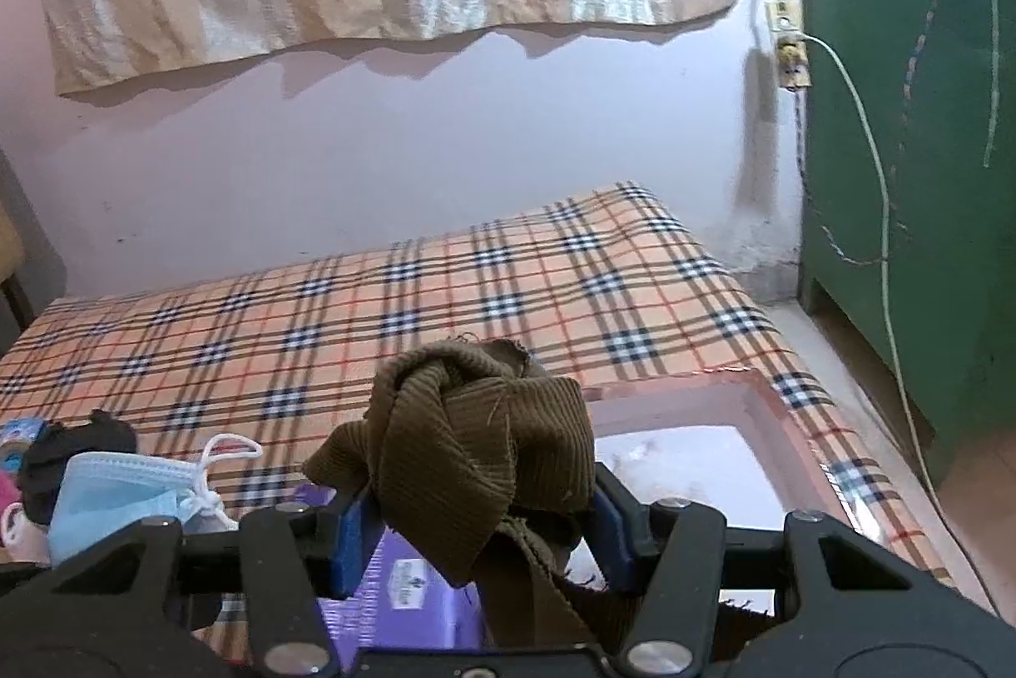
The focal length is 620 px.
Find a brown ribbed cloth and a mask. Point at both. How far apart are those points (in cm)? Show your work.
Brown ribbed cloth: pixel (476, 446), depth ≈ 11.4 cm
Mask: pixel (106, 492), depth ≈ 16.1 cm
Offset in the image plane ≈ 11.7 cm
Depth offset = 16.1 − 11.4 = 4.7 cm
Distance = √(offset in the image plane² + depth offset²) = √(11.7² + 4.7²) = 12.6 cm
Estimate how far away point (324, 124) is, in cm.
102.9
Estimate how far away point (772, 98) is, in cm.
101.7
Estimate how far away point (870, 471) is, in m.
0.331
